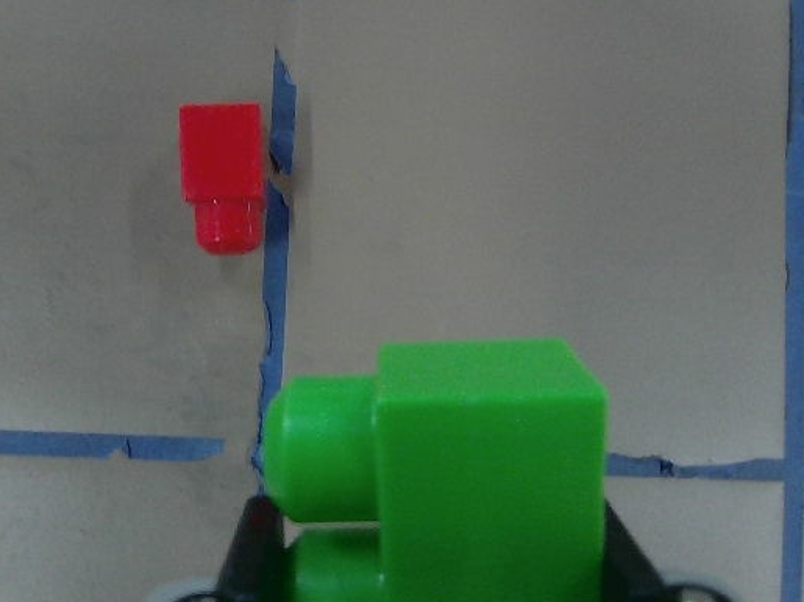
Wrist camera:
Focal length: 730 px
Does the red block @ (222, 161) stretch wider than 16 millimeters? yes
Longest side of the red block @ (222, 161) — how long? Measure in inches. 2.3
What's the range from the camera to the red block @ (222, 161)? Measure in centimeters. 28.2
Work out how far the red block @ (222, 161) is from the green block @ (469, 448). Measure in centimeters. 19.3
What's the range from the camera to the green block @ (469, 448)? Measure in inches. 4.7
